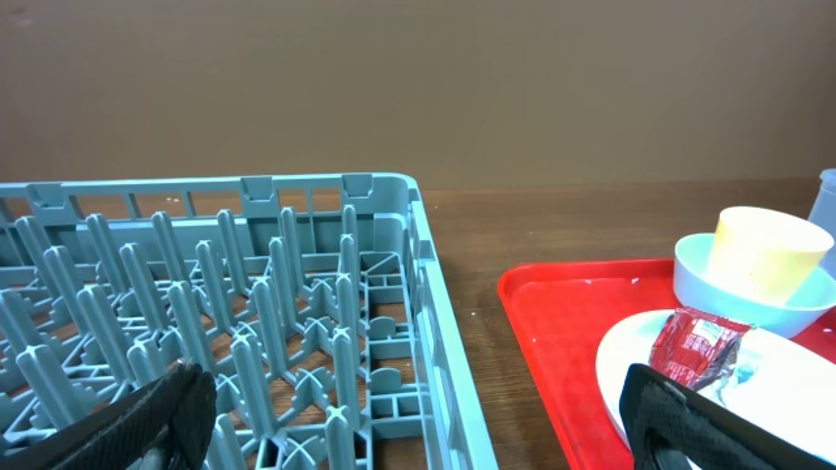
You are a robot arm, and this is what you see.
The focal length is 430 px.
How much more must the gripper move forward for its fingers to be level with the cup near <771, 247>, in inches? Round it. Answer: 9
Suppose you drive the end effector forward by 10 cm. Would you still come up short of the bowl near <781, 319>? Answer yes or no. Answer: Yes.
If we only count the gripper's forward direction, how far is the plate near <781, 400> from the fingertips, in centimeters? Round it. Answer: 15
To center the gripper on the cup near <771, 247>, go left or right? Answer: right
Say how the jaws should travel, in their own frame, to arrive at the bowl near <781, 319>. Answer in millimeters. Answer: right: 284, then down: 130, then forward: 196
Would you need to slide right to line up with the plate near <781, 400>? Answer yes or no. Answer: Yes.
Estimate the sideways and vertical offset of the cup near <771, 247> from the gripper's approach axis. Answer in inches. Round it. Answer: right: 11, then down: 3
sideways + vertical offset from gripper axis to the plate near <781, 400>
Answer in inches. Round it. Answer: right: 10, then down: 6
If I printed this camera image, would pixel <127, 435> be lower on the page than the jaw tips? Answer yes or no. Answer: Yes.
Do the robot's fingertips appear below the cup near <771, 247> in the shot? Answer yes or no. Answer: Yes.
